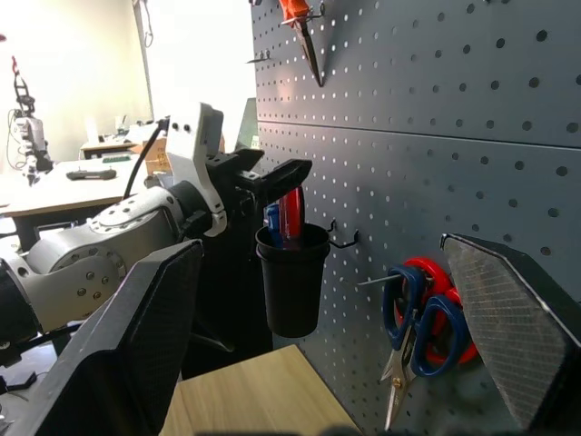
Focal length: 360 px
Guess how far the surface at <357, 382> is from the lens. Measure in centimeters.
46.0 cm

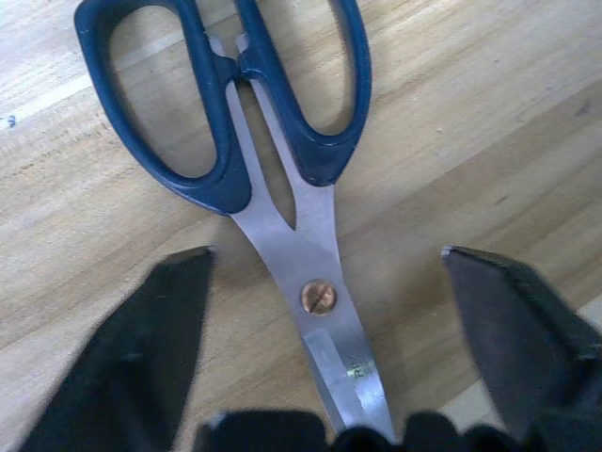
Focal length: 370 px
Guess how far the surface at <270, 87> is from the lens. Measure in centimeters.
10.7 cm

